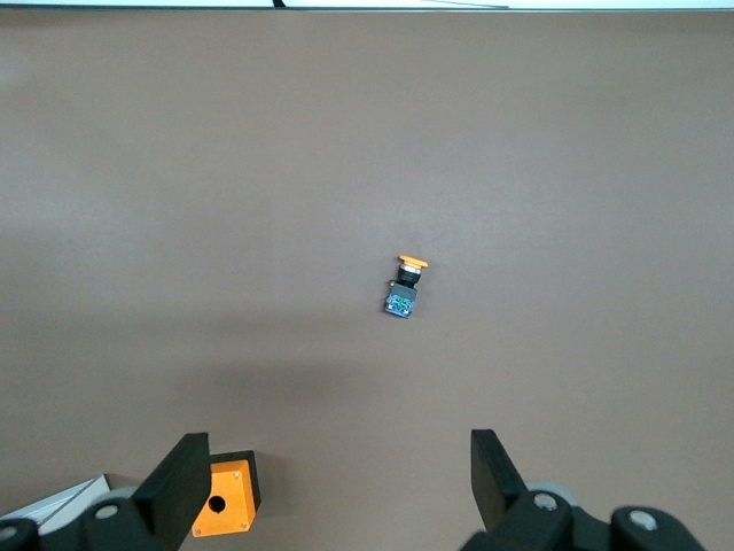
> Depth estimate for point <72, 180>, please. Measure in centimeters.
Depth: 60.0 cm.
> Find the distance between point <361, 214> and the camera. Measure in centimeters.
The depth is 59.9 cm.
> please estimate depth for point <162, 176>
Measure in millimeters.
The camera is 599 mm from point <162, 176>.
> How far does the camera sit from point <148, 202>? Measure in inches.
I'd estimate 23.7 in.
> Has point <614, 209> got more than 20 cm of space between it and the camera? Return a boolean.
true
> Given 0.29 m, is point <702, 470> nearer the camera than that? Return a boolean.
false
